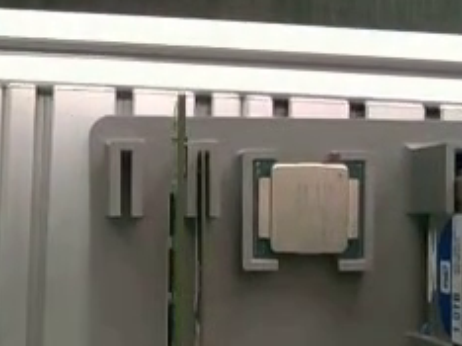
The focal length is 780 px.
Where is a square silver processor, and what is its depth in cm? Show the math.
Location: (314, 198)
Opposite edges: (261, 208), (358, 208)
Apparent size = 358 - 261 = 97 px
Actual size ≈ 4.8 cm
Distance from the camera = focal length · actual size / apparent size = 780 · 4.8 / 97 = 38.6 cm
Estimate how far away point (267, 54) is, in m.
0.398
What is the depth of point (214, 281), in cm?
38.3
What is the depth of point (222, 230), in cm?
38.4
